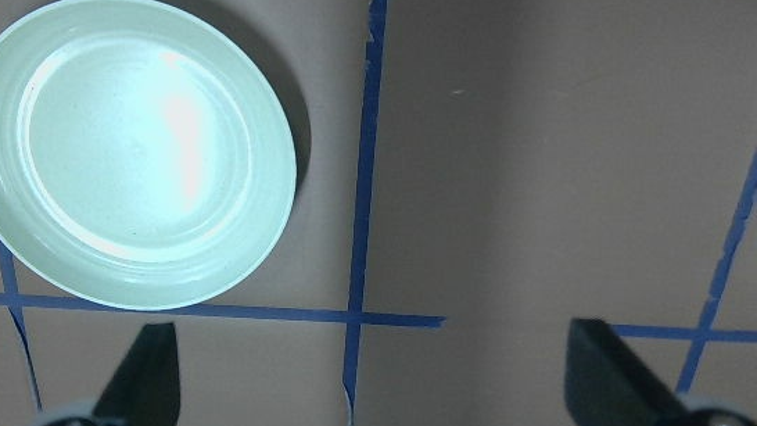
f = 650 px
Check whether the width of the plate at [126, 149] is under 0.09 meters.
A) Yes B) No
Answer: B
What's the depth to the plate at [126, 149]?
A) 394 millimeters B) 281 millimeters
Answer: A
